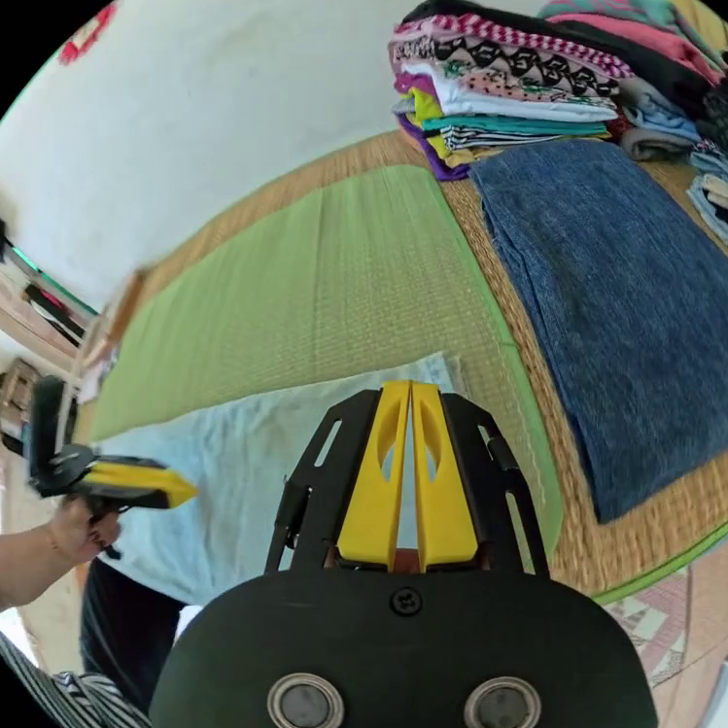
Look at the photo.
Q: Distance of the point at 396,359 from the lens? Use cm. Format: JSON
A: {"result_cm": 30.2}
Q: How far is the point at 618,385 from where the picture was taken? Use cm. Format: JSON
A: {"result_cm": 15.4}
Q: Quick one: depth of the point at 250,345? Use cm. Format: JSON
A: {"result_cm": 42.2}
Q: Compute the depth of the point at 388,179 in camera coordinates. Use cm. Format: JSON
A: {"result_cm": 52.1}
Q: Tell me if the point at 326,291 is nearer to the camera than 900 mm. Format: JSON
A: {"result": true}
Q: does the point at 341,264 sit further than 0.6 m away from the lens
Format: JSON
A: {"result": false}
